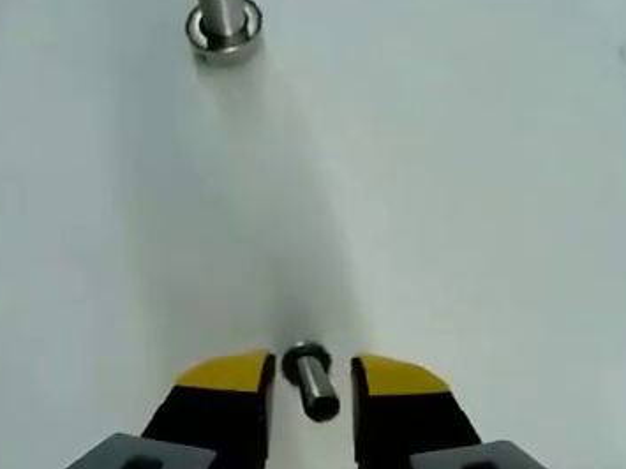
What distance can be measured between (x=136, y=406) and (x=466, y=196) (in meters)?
0.17

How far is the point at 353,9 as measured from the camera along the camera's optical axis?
173mm

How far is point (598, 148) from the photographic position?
178 millimetres

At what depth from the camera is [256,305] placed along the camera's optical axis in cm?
14.9

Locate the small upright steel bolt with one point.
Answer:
[314, 392]

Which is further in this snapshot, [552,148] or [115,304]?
[552,148]

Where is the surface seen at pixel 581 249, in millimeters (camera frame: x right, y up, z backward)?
(147, -12, -167)

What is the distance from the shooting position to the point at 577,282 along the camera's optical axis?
164 millimetres

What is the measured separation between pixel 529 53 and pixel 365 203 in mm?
147

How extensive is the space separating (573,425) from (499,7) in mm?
256

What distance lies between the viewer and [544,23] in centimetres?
18.8

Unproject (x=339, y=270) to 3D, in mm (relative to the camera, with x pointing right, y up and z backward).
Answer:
(11, -15, -154)

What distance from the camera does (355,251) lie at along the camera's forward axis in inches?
6.13

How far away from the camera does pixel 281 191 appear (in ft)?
0.51

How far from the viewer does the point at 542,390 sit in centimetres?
15.5

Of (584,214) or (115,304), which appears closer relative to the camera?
(115,304)

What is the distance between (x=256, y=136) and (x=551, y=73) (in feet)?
0.60
